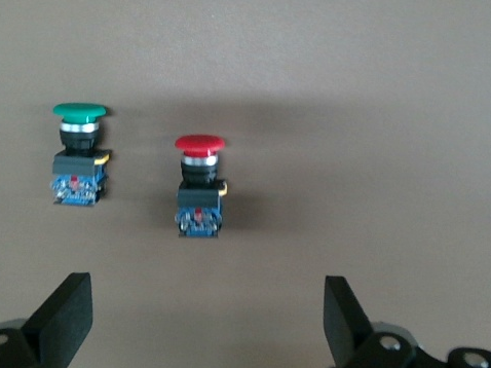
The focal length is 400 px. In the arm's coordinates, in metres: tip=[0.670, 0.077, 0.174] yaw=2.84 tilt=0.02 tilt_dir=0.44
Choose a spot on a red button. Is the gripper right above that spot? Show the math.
Red button: pixel (195, 145)
Going straight down, the gripper lands at: (224, 193)
Offset right in the image: about -0.021 m
Offset up in the image: about 0.038 m
Image right, in the arm's axes = (cos(yaw), sin(yaw)) = (cos(2.84), sin(2.84)) = (-0.955, 0.297)
Image up, in the arm's axes = (-sin(yaw), cos(yaw)) = (-0.297, -0.955)
Move = offset right * image right + offset up * image up = -0.021 * (-0.955, 0.297) + 0.038 * (-0.297, -0.955) = (0.009, -0.043) m
Target = tip + move = (0.670, 0.077) + (0.009, -0.043) = (0.679, 0.034) m
Length of the move = sqrt(0.009^2 + (-0.043)^2) = 0.044 m
Lined up (within 0.02 m)? 0.044 >= 0.02, so no
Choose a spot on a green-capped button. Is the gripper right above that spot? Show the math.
Green-capped button: pixel (76, 113)
Going straight down, the gripper lands at: (224, 193)
Offset right in the image: about -0.110 m
Offset up in the image: about 0.063 m
Image right, in the arm's axes = (cos(yaw), sin(yaw)) = (cos(2.84), sin(2.84)) = (-0.955, 0.297)
Image up, in the arm's axes = (-sin(yaw), cos(yaw)) = (-0.297, -0.955)
Move = offset right * image right + offset up * image up = -0.110 * (-0.955, 0.297) + 0.063 * (-0.297, -0.955) = (0.086, -0.093) m
Target = tip + move = (0.670, 0.077) + (0.086, -0.093) = (0.756, -0.016) m
Length of the move = sqrt(0.086^2 + (-0.093)^2) = 0.127 m
Lined up (within 0.02 m)? 0.127 >= 0.02, so no
